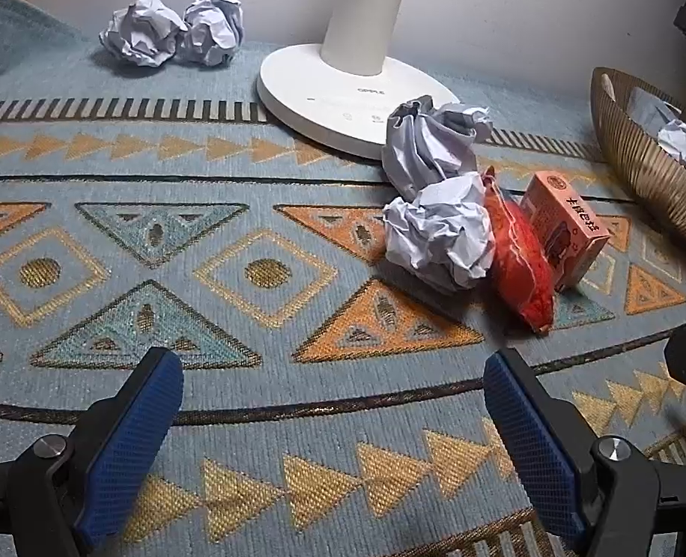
[request] Give me the difference in range between the gold bowl at pixel column 656, row 187 and the pink box at pixel column 567, row 227, the first being farther.
[a] 0.094 m [b] 0.057 m [c] 0.034 m [d] 0.021 m
[reply] [b] 0.057 m
[request] Is the gap between the camera and the white desk lamp at pixel column 356, row 90 smaller than 0.5 m?
[a] Yes [b] No
[reply] [a] Yes
[request] Please report the distance between the lens and the red snack bag at pixel column 522, row 254.
[a] 0.109 m [b] 0.189 m
[reply] [b] 0.189 m
